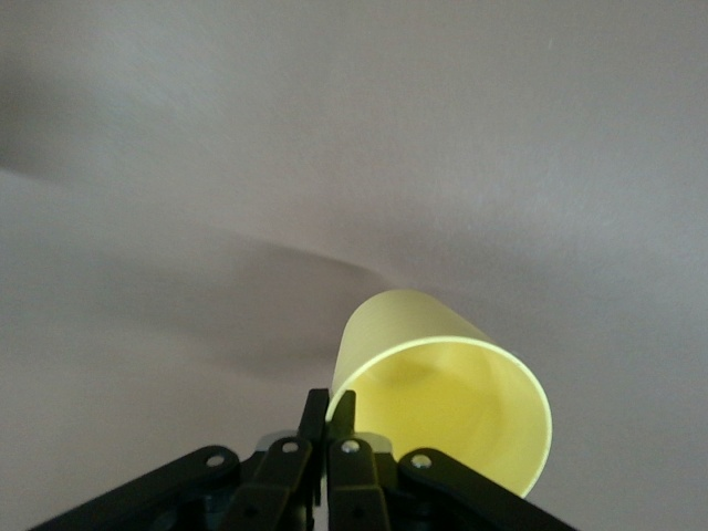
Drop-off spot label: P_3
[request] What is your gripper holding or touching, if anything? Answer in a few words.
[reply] The rim of a yellow cup
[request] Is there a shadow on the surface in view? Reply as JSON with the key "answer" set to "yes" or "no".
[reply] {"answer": "yes"}
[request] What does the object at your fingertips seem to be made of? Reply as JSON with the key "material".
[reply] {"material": "plastic"}
[request] Give an estimate of the distance between pixel x=240, y=347 and the cup at x=443, y=399. Use a full sentence.
[reply] The Euclidean distance from pixel x=240, y=347 to the cup at x=443, y=399 measures 11.5 centimeters.
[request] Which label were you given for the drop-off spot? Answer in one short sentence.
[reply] The drop-off spot is labelled P_3.
